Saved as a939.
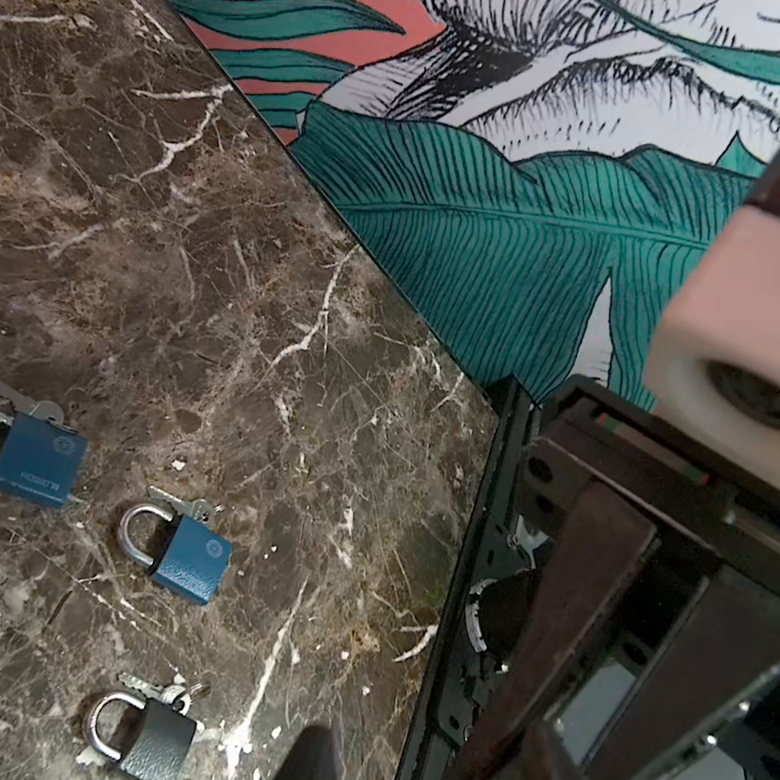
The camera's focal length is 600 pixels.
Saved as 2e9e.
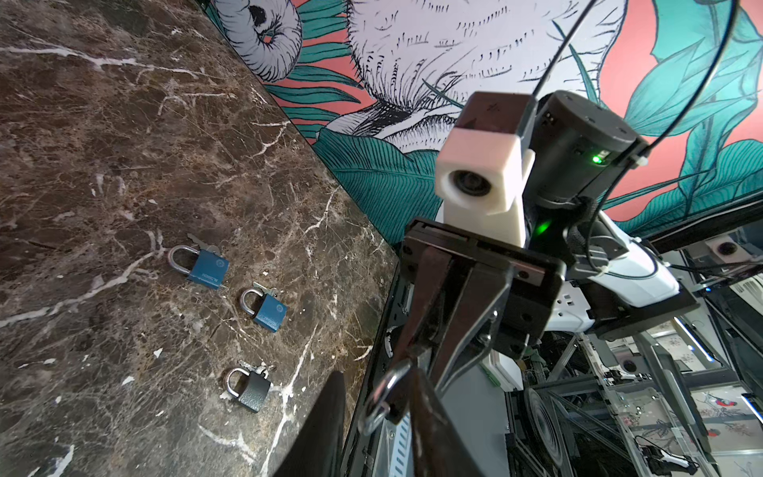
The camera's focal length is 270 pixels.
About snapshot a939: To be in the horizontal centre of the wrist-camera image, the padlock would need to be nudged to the right.
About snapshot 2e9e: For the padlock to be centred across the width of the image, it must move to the right.
